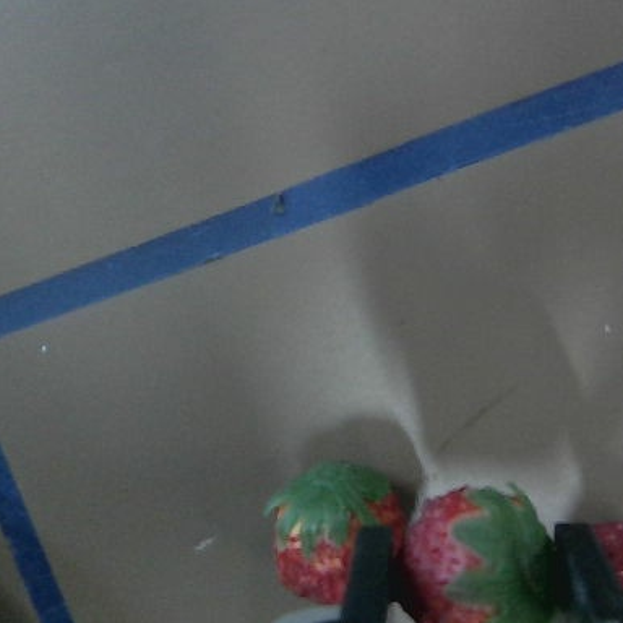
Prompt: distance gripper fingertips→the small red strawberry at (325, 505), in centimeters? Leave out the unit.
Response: 3.5

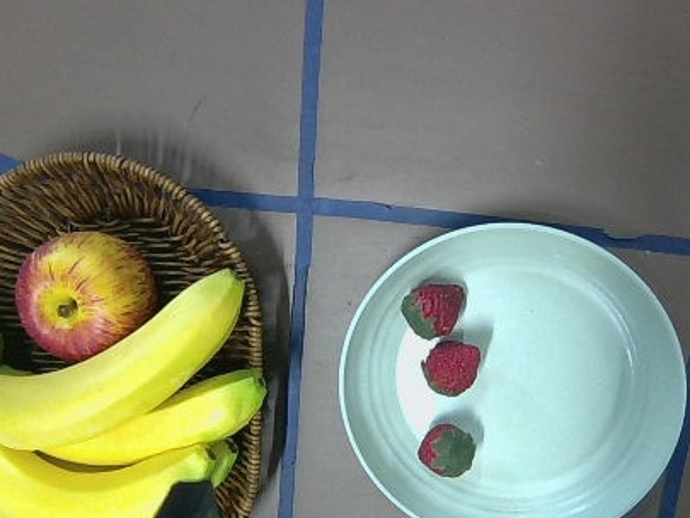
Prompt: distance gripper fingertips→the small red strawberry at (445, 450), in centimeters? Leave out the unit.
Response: 30.6

